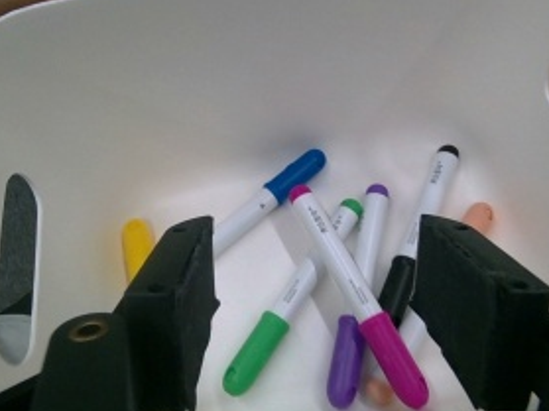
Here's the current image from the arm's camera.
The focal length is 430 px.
### The spot at pixel x=508, y=331 or the purple-capped marker located at x=353, y=358: which one is nearer the camera?
Between the spot at pixel x=508, y=331 and the purple-capped marker located at x=353, y=358, the one more in the foreground is the spot at pixel x=508, y=331.

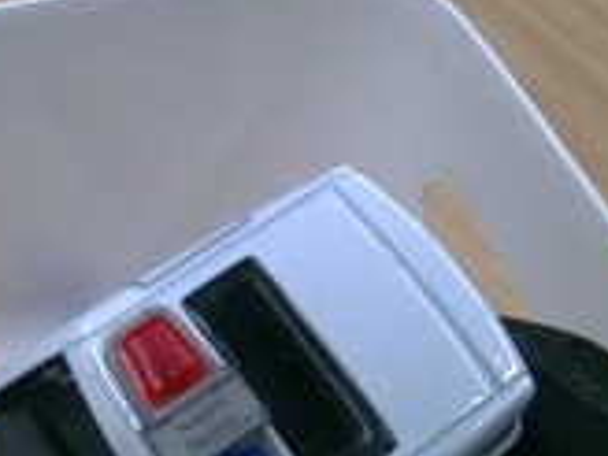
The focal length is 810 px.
### The spot at pixel x=546, y=42 or the spot at pixel x=64, y=313: which one is nearer the camera?
Between the spot at pixel x=546, y=42 and the spot at pixel x=64, y=313, the one more in the foreground is the spot at pixel x=64, y=313.

